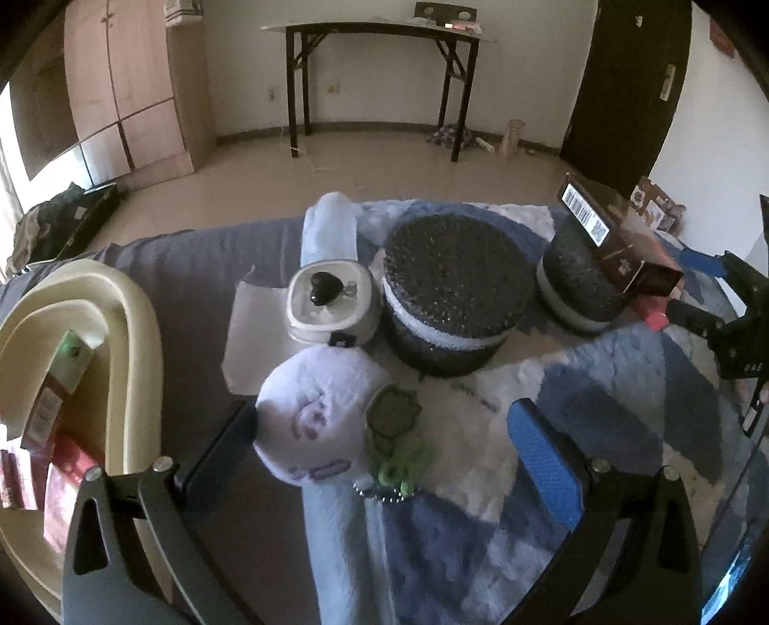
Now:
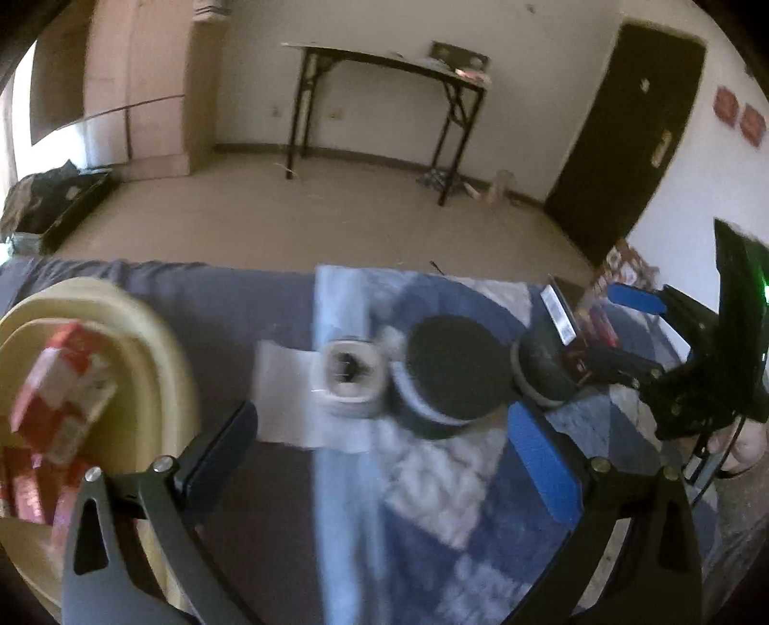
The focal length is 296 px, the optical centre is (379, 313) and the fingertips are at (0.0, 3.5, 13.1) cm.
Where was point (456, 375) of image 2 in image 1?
[460, 279]
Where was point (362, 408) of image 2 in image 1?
[345, 336]
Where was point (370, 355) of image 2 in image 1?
[350, 271]
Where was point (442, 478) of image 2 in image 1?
[464, 428]
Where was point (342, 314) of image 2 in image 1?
[323, 237]
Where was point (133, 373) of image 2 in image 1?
[109, 341]
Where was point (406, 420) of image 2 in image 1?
[409, 352]
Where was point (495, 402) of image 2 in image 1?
[521, 321]
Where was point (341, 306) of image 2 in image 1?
[321, 230]
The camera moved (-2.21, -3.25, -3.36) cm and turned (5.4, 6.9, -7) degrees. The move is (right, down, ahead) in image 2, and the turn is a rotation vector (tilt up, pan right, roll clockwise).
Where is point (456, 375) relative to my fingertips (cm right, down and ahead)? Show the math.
Same point in image 1: (460, 279)
Lens distortion: small
Without the rotation = (460, 279) rotated by (-5.4, -6.9, 7) degrees = (424, 315)
Shift in y = 315 - 375 = -60 px
Pixels from centre = 315 - 313 = 2 px
Depth = (focal length * move down - pixels from centre * move ahead) / shift = (296 * (-3.25) - 2 * (-3.36)) / (-60) = (-962 - (-6.72)) / (-60) = -955.28 / (-60) = 15.9 cm
Right of the camera ~ 4.3 cm
Down from the camera ~ 3.5 cm
From the fingertips = (right, down, depth) - fingertips = (4.3, 3.5, 15.9) - (0.0, 3.5, 13.1) = (4.3, 0.0, 2.8) cm
Would closing now pinch that exact spot? no
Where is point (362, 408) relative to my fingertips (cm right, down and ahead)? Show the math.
Same point in image 1: (345, 336)
Lens distortion: small
Without the rotation = (345, 336) rotated by (-5.4, -6.9, 7) degrees = (303, 358)
Shift in x = 303 - 362 = -59 px
Pixels from centre = 303 - 379 = -76 px
Depth = (focal length * move right - pixels from centre * move ahead) / shift = (296 * (-2.21) - (-76) * (-3.36)) / (-59) = (-654.16 - 255.36) / (-59) = -909.52 / (-59) = 15.4 cm
Right of the camera ~ -0.9 cm
Down from the camera ~ 5.1 cm
From the fingertips = (right, down, depth) - fingertips = (-0.9, 5.1, 15.4) - (0.0, 3.5, 13.1) = (-0.9, 1.6, 2.3) cm
Would closing now pinch that exact spot? no
